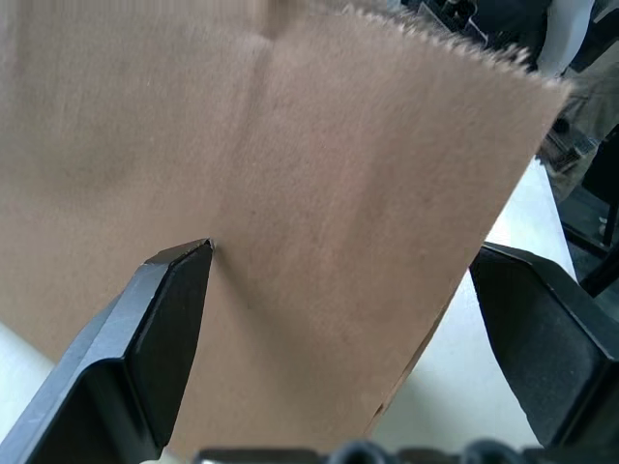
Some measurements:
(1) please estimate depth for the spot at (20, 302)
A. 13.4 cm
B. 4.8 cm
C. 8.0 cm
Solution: A.
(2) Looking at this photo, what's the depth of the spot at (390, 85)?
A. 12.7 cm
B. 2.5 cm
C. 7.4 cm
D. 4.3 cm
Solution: C.
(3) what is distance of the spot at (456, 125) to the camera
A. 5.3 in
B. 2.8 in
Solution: B.
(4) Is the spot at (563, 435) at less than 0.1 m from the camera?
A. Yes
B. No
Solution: A.
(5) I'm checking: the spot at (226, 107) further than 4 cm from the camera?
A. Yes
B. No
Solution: A.
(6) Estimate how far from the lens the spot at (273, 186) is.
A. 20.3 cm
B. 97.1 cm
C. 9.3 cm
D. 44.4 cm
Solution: C.
